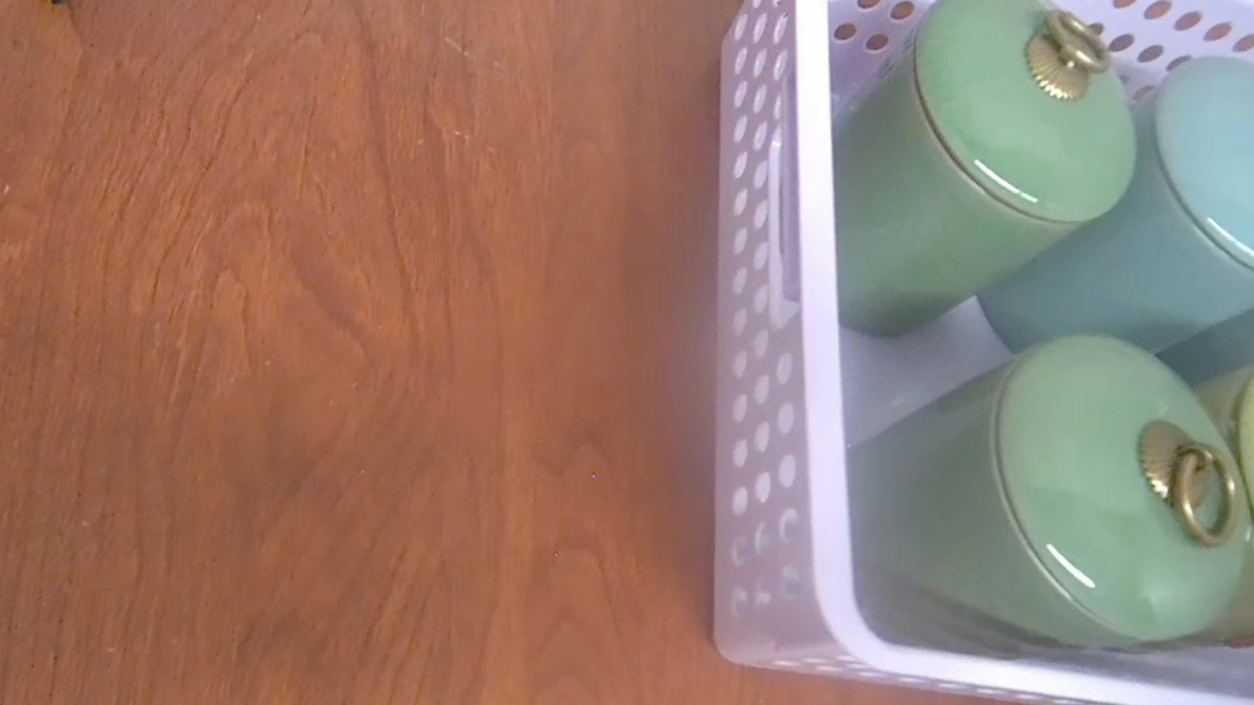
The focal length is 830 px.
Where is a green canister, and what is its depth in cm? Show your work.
Location: (982, 148)
Opposite edges: (896, 58), (1022, 262)
Span in the image = √((1022 - 896)² + (262 - 58)²) = 240 px
Actual span ≈ 7.3 cm
Distance = focal length × actual span / span in the image = 830 × 7.3 / 240 = 25.2 cm
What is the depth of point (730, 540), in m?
0.260
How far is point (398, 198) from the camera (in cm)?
28.4
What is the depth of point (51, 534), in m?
0.226
